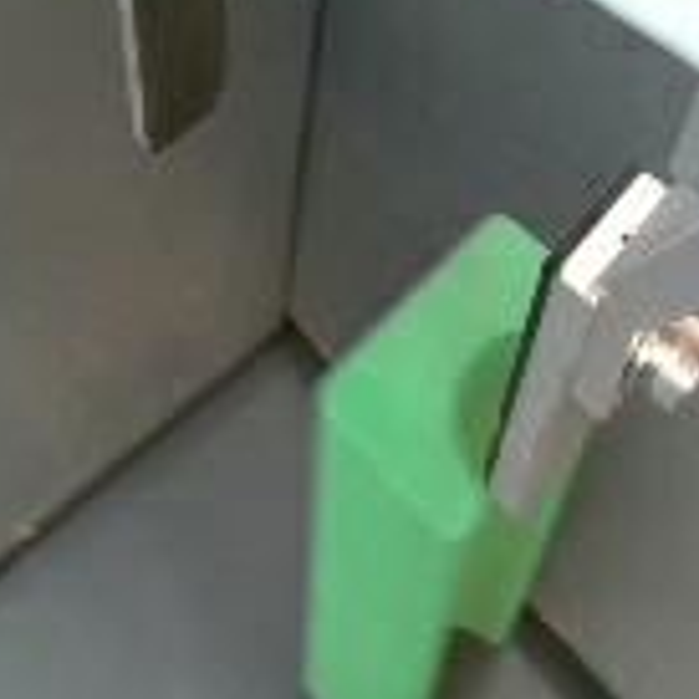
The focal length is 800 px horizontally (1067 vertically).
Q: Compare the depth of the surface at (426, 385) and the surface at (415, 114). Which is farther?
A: the surface at (415, 114)
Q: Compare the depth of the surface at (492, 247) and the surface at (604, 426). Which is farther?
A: the surface at (604, 426)
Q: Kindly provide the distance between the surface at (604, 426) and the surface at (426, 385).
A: approx. 9.5cm
